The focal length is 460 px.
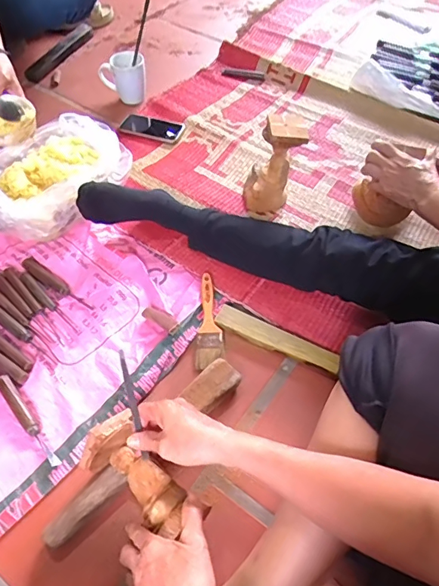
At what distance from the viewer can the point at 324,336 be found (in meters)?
0.777

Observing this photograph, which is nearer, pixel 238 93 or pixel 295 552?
pixel 295 552

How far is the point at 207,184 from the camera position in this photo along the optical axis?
39.44 inches

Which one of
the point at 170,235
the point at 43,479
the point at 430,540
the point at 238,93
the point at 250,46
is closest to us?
the point at 430,540

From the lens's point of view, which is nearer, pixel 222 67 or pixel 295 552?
pixel 295 552

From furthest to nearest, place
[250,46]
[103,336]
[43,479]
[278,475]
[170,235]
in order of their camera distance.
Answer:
1. [250,46]
2. [170,235]
3. [103,336]
4. [43,479]
5. [278,475]

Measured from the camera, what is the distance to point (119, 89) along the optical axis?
3.825ft

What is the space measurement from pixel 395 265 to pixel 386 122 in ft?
2.165

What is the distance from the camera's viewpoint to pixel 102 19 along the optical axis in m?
1.429

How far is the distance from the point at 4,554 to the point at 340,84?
4.093 ft

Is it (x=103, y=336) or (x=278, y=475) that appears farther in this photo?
(x=103, y=336)

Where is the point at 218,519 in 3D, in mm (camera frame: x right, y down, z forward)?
(-2, 297, 611)

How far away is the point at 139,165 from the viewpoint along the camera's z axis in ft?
3.401

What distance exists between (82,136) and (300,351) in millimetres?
628

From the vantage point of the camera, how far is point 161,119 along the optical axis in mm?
1143

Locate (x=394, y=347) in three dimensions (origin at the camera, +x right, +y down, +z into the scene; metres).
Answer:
(0.199, 0.062, 0.529)

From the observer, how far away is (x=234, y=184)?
1010mm

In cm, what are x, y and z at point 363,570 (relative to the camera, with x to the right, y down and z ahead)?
(15.9, 30.5, 51.2)

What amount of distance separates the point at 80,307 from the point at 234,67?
2.804ft

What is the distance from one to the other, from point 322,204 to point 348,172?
0.430ft

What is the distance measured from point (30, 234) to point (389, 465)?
0.690 m

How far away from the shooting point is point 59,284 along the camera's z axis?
83.0 centimetres

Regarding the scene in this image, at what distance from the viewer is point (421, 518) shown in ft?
1.329
